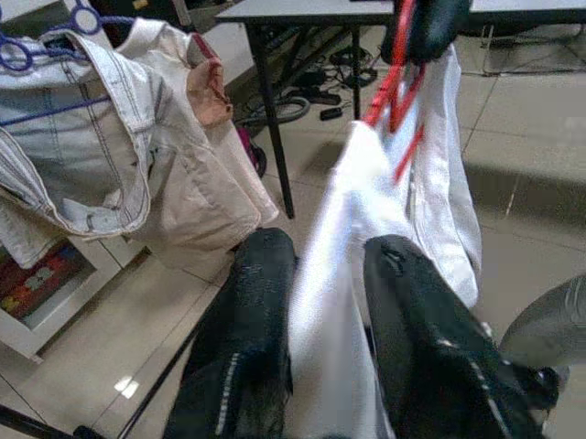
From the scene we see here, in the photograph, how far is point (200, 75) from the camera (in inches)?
25.65

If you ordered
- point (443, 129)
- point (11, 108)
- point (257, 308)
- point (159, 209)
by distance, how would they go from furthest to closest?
1. point (159, 209)
2. point (11, 108)
3. point (443, 129)
4. point (257, 308)

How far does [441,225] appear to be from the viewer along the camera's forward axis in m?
0.24

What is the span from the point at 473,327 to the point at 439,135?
185 millimetres

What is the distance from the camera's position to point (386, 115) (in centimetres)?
17.0

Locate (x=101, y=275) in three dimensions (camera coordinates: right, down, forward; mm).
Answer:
(-645, 171, 1218)

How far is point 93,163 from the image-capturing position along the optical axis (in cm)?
65.1

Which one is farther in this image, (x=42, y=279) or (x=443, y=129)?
(x=42, y=279)

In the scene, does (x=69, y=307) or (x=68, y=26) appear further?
(x=69, y=307)

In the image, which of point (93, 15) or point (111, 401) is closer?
point (93, 15)

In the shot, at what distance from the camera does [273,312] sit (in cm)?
6.5

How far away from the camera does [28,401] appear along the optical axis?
1.04m

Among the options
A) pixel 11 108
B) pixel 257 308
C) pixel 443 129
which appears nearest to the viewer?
pixel 257 308

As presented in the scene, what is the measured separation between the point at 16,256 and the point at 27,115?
11.22 inches

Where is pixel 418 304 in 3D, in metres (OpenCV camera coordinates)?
(0.022, 0.014, 0.065)

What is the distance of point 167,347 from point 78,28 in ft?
2.75

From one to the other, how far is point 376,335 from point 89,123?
665 mm

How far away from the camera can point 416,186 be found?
23.3 cm

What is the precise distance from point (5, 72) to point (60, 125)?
9.8 centimetres

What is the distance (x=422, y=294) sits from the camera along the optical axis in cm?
6.7

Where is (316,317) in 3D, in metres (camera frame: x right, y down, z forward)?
(0.004, 0.020, 0.079)

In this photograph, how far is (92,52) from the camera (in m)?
0.50

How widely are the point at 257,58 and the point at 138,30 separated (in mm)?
415
